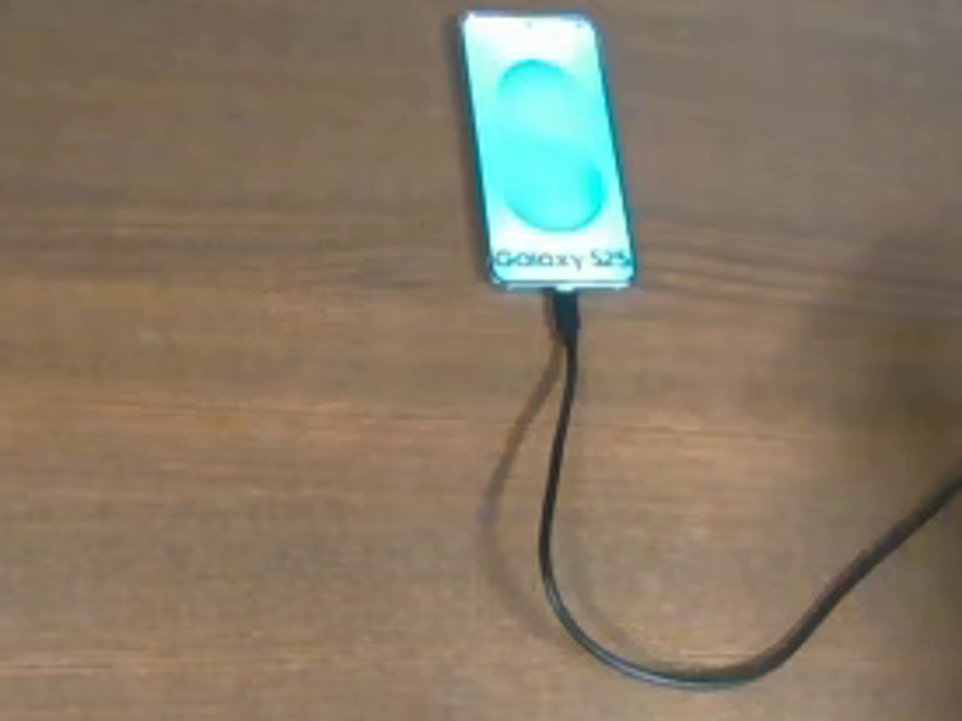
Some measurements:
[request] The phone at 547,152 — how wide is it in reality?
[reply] 6.8 cm
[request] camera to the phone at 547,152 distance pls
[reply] 53.3 cm
